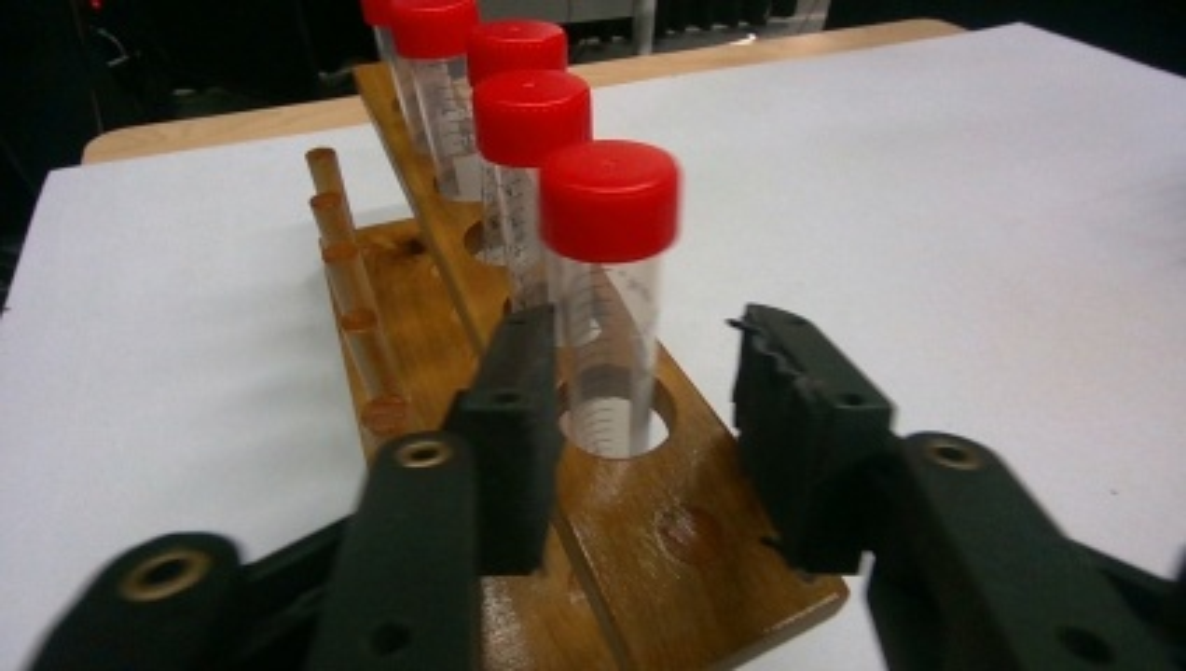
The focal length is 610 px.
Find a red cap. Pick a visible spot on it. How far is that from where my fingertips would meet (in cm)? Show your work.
Where the fingertips would meet: at (644, 376), depth ≈ 11.4 cm
Red cap: at (608, 177), depth ≈ 8.1 cm
Ahead = object depth − fingertip depth = 8.1 − 11.4 = -3.3 cm
Right of the fingertips ≈ -0.8 cm
Down from the fingertips ≈ -2.9 cm
Straight-line distance = √(ahead² + right² + down²) = √((-3.3)² + (-0.8)² + (-2.9)²) = 4.5 cm
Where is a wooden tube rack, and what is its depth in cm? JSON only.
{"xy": [664, 591], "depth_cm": 8.9}
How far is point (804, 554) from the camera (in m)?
0.074
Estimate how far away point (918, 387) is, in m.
0.237
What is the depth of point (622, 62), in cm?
53.4
